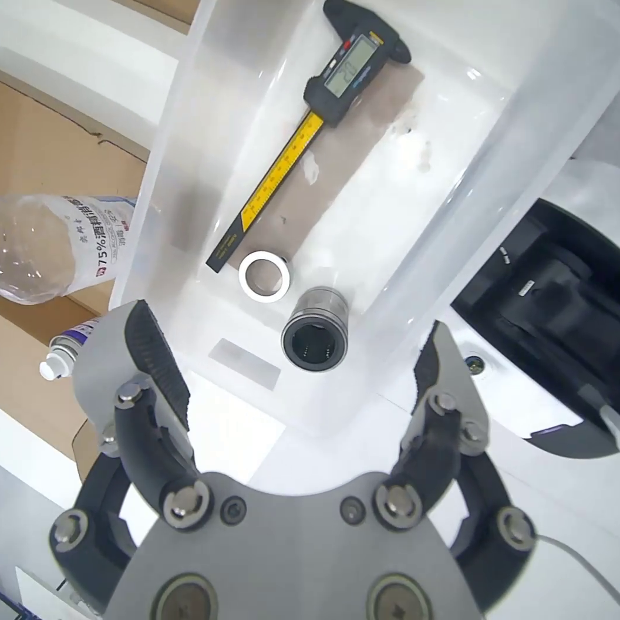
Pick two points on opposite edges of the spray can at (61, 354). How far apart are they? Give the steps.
Real span: about 5.1 cm
Endpoints: (48, 381), (78, 324)
Span in pixels = sqrt((78 - 48)^2 + (381 - 324)^2) = 64 px
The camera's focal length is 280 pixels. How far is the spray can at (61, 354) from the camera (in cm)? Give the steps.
Distance from the camera = focal length * real span / span in pixels = 280 * 5.1 / 64 = 22.3 cm
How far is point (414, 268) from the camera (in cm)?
24.8
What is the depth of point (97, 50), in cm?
23.1
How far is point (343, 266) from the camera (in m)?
0.26
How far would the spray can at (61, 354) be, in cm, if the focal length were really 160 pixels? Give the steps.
Distance from the camera = focal length * real span / span in pixels = 160 * 5.1 / 64 = 12.8 cm
